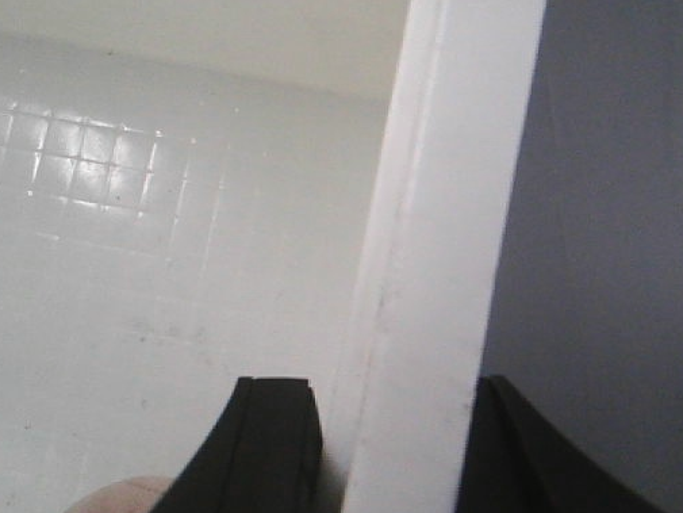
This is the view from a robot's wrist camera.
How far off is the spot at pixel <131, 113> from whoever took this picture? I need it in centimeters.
I'd say 32.6 cm.
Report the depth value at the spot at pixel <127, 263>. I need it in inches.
12.7 in, roughly.
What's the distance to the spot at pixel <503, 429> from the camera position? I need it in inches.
That's 3.9 in.
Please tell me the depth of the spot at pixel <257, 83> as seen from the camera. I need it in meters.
That's 0.317 m.
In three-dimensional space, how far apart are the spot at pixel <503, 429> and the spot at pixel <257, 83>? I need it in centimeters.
It comes to 25.1 cm.
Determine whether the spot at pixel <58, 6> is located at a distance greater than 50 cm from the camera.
no
